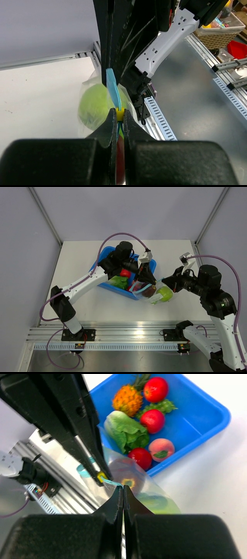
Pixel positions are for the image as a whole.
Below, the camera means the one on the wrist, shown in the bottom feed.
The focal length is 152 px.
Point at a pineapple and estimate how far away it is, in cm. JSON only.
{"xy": [128, 399], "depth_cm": 51.3}
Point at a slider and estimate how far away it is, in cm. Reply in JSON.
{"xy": [101, 476], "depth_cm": 16.8}
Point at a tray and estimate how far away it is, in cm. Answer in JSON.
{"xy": [200, 412], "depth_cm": 43.5}
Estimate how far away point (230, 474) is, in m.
0.43
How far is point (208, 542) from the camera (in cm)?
3.0
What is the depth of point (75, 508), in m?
0.55
